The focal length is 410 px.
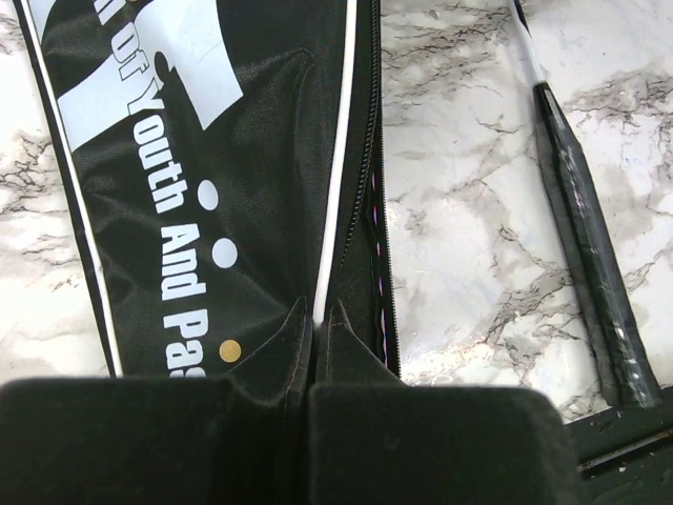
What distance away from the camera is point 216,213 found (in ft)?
0.530

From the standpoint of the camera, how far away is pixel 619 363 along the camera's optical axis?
244 mm

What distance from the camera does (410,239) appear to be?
0.245m

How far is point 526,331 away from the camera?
25.4cm

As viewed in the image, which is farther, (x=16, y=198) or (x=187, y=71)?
(x=16, y=198)

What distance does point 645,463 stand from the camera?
26.4 centimetres

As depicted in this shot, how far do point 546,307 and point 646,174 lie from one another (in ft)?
0.429

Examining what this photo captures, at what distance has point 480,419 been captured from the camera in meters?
0.032

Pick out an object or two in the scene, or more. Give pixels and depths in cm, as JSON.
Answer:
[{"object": "cover", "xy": [211, 189], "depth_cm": 16.2}, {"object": "handle", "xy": [584, 233], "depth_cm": 25.1}]

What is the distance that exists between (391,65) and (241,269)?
0.572 feet

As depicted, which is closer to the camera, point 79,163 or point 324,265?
point 324,265

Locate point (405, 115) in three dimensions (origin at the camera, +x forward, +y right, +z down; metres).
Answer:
(0.254, 0.041, -0.088)

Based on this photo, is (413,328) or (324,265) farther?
(413,328)

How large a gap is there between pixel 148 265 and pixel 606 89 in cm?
32.2

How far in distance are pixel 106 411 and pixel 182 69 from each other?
0.553ft

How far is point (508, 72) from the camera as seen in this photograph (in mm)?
275

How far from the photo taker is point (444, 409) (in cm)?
3.2

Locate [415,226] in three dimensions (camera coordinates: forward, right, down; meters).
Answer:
(0.246, 0.046, -0.018)
